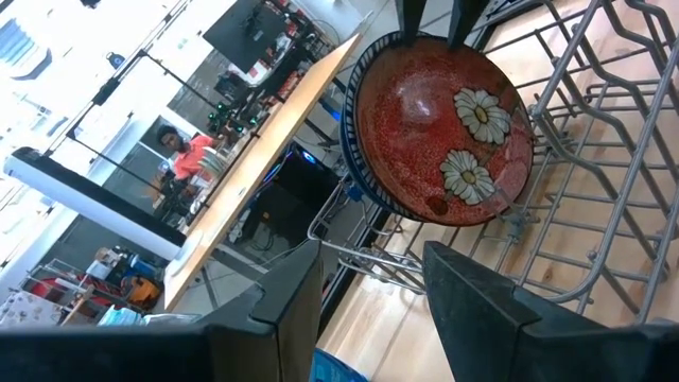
If every pixel's x were replaced by width minus x, which side would the rack @ (586, 227) land on, left or right?
A. right
B. left
B. left
Would a gripper nudging the red plate @ (444, 134) straight to the image's closest side edge push it right or left?
A. right
B. left
A. right
